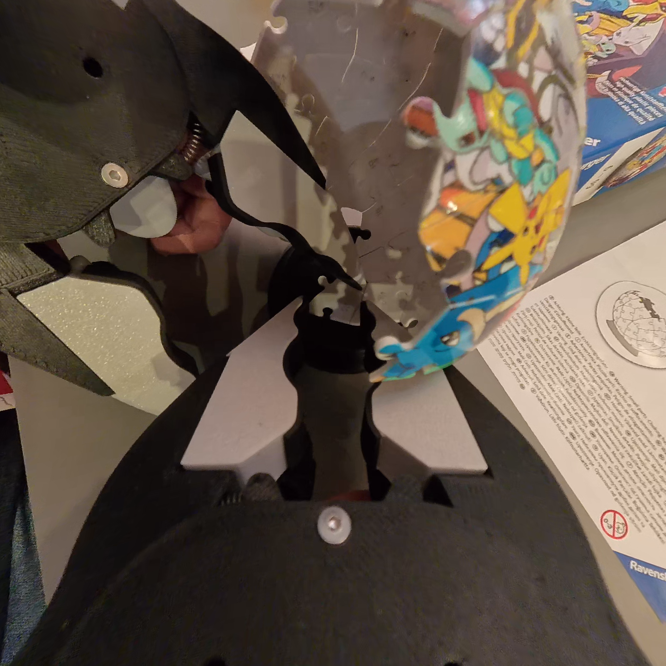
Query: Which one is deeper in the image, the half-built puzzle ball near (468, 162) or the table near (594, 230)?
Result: My answer is the table.
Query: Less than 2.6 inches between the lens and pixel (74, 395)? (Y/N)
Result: N
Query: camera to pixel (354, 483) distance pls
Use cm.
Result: The camera is 13.7 centimeters from pixel (354, 483).
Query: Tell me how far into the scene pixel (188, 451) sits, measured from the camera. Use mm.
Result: Estimated at 66 millimeters.
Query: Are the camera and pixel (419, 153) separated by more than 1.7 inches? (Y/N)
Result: Y
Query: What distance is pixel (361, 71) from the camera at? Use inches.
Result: The depth is 3.8 inches.
